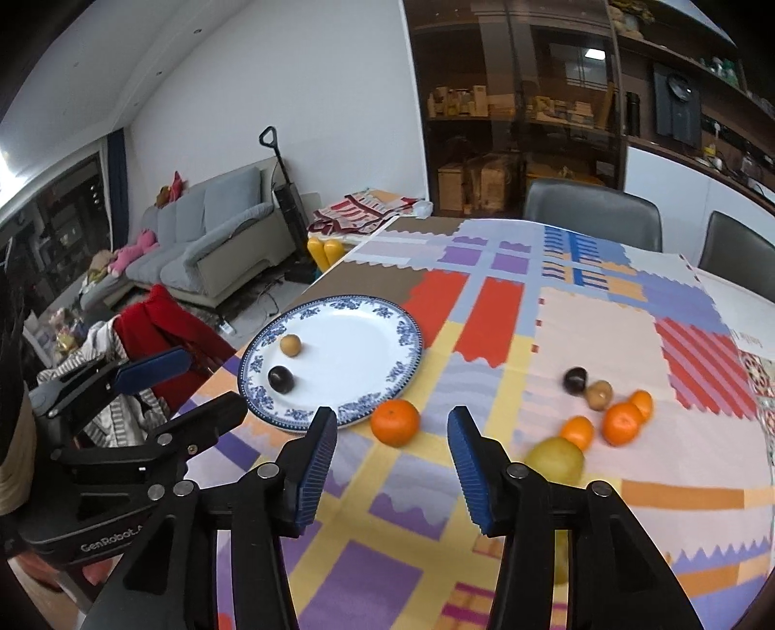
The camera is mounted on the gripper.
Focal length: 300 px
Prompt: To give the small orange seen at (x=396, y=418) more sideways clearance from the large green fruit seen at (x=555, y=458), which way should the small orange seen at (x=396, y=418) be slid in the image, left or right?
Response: left

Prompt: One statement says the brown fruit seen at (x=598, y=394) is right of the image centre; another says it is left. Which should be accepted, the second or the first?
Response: the first

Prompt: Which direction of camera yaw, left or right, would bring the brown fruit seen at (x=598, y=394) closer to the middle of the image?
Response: right

